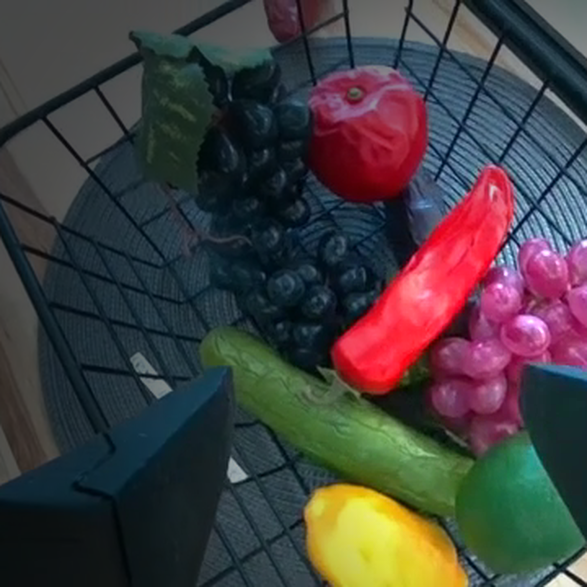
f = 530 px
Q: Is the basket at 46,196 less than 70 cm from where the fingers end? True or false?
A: True
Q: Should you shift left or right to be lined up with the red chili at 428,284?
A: Right
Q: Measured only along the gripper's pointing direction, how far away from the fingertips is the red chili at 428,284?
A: About 14 cm
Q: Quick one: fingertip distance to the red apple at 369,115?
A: About 17 cm
